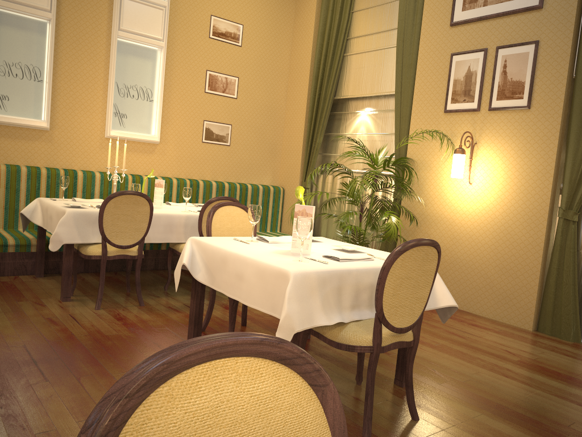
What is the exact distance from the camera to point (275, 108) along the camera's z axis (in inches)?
291

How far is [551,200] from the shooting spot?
4.50m

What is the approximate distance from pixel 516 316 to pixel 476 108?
6.73ft

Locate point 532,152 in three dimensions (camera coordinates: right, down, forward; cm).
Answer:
(221, -61, 461)

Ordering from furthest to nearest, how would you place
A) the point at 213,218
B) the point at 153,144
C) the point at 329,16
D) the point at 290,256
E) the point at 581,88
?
the point at 329,16, the point at 153,144, the point at 581,88, the point at 213,218, the point at 290,256

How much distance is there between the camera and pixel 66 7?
5498mm

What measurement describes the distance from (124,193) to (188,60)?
313 cm

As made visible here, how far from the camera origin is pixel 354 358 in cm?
342

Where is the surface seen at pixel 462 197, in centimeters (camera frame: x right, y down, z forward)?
(176, -22, 516)

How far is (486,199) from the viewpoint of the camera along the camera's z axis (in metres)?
4.96

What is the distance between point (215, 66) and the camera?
6.70 m

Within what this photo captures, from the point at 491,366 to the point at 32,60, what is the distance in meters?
5.34

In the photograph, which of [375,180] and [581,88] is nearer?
[581,88]

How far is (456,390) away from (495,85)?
3134mm

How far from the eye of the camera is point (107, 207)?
12.7 feet

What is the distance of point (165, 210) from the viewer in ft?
15.3

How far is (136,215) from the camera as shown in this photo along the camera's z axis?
406 cm

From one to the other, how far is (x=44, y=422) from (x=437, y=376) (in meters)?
2.26

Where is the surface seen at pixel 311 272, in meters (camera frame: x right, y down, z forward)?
(0.10, 0.26, 2.39)

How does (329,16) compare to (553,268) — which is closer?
(553,268)

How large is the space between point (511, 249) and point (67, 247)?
3.93m

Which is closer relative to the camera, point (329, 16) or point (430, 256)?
point (430, 256)

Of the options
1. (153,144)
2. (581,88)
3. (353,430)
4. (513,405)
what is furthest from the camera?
(153,144)
